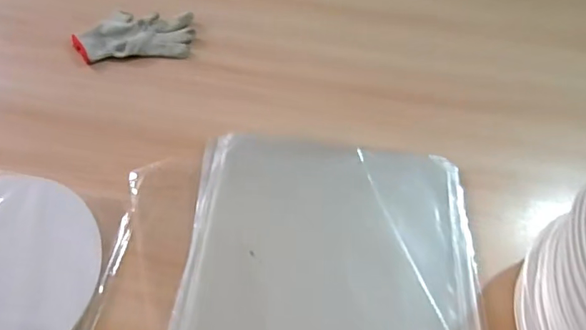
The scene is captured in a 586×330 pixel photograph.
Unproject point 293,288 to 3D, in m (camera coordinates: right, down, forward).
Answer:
(-0.002, 0.134, 0.565)

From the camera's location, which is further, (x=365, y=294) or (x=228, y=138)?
(x=228, y=138)

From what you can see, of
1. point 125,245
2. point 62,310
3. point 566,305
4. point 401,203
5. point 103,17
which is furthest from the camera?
point 103,17

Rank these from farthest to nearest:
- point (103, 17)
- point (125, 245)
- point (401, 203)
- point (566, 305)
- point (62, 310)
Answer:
point (103, 17)
point (401, 203)
point (125, 245)
point (62, 310)
point (566, 305)

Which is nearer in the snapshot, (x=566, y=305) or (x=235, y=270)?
(x=566, y=305)

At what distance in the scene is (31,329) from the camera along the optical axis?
49.3 centimetres

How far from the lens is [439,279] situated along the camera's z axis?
0.592 metres

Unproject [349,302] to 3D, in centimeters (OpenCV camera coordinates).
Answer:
(5.8, 14.6, 56.3)

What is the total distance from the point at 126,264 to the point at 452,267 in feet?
1.203

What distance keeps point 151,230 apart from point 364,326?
257mm

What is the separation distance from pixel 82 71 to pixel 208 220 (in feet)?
1.079

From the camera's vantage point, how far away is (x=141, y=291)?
21.31 inches

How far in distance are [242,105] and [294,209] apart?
9.57 inches

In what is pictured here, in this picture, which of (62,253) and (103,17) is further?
(103,17)

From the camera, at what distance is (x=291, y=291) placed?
56.3 centimetres

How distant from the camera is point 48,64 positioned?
719 mm

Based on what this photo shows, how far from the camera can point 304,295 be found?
562mm

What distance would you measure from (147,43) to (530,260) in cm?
58.5

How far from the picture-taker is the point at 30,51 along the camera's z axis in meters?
0.726

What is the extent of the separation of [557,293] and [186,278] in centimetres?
35.2

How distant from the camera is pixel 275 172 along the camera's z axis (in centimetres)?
64.2

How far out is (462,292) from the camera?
585 millimetres

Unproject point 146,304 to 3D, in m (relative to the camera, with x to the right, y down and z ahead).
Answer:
(-0.158, 0.149, 0.534)
